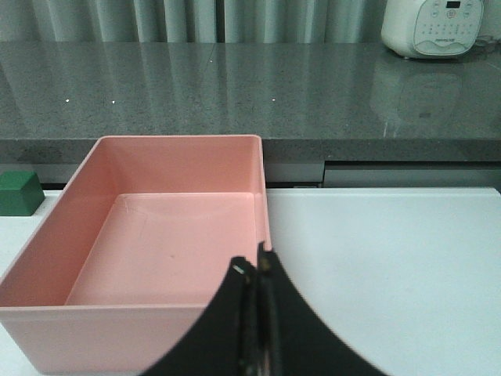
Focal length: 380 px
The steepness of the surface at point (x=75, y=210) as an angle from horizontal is 87 deg.
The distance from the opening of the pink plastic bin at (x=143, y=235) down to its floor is 10cm.
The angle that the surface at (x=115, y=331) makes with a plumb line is 4 deg.
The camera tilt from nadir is 56 deg.
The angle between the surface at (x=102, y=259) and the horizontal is 0 deg.
